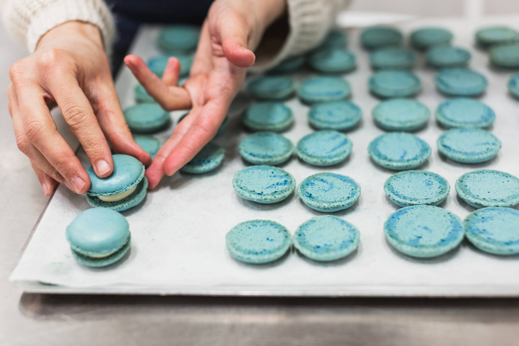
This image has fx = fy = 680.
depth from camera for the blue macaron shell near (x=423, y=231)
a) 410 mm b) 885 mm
a
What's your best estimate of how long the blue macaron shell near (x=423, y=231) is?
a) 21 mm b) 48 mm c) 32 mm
b
